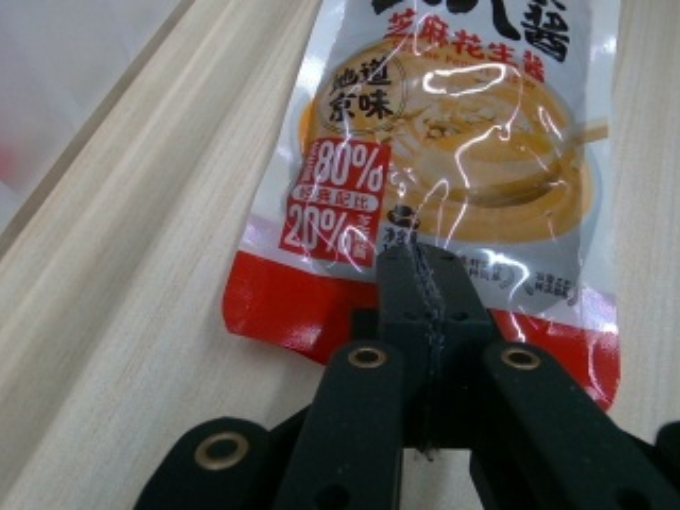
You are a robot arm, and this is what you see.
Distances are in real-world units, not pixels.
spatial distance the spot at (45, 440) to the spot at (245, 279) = 0.052 m
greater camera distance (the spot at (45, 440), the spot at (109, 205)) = the spot at (109, 205)
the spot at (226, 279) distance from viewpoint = 0.115 m
